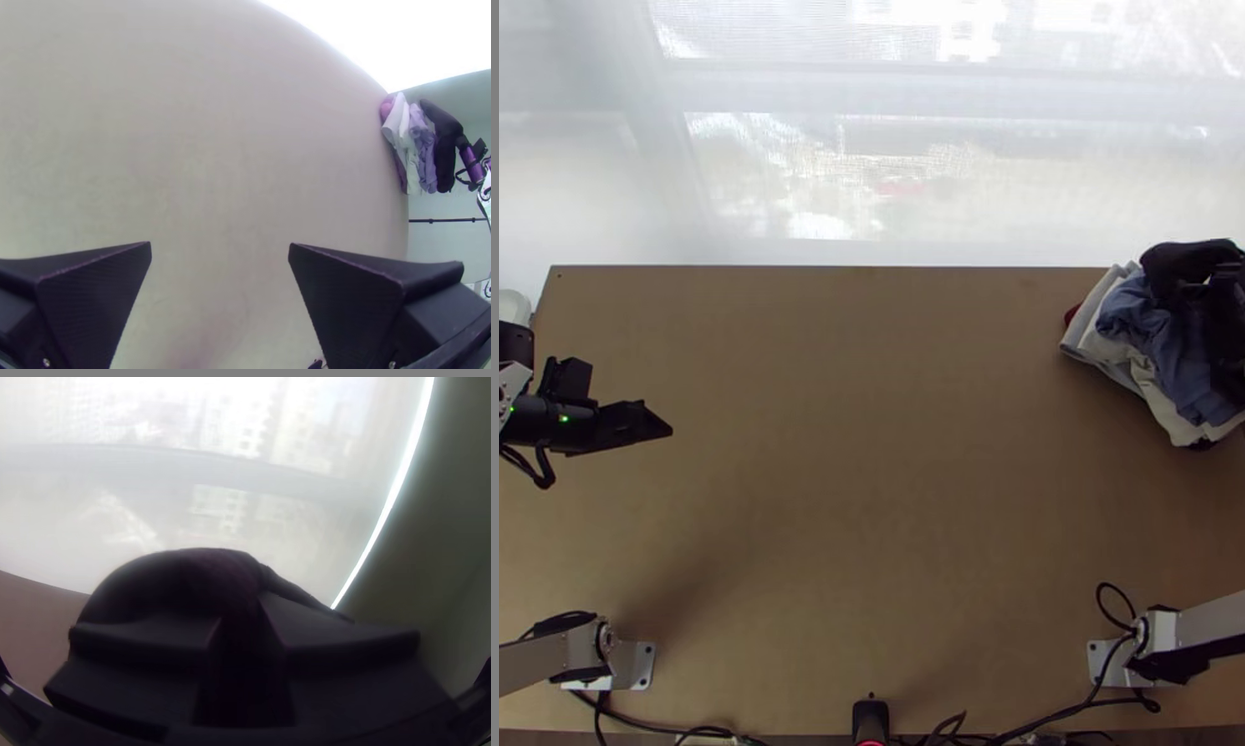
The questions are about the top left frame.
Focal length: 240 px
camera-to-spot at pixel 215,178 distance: 27.1 centimetres
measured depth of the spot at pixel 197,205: 25.5 centimetres
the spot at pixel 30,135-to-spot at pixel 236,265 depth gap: 12.5 centimetres
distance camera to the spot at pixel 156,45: 23.8 centimetres
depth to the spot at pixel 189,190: 25.1 centimetres
